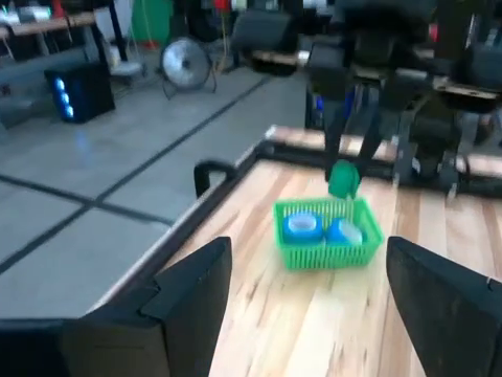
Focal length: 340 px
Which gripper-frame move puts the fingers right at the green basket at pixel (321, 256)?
4.8 centimetres right, 19.6 centimetres down, 32.8 centimetres forward
